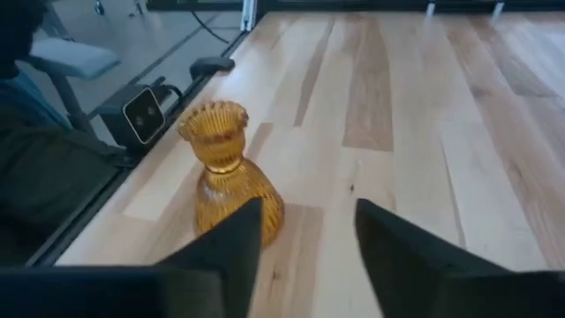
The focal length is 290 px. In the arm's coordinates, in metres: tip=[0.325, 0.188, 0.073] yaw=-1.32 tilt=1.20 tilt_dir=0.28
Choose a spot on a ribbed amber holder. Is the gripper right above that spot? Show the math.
Ribbed amber holder: pixel (234, 181)
Going straight down, the gripper lands at: (315, 306)
Offset right in the image: about -0.044 m
Offset up in the image: about 0.057 m
Image right, in the arm's axes = (cos(yaw), sin(yaw)) = (cos(-1.32), sin(-1.32)) = (0.248, -0.969)
Image up, in the arm's axes = (-sin(yaw), cos(yaw)) = (0.969, 0.248)
Move = offset right * image right + offset up * image up = -0.044 * (0.248, -0.969) + 0.057 * (0.969, 0.248) = (0.044, 0.057) m
Target = tip + move = (0.325, 0.188) + (0.044, 0.057) = (0.369, 0.245) m
Distance to move = sqrt(0.044^2 + 0.057^2) = 0.072 m
Lined up (within 0.02 m)? 0.072 >= 0.02, so no
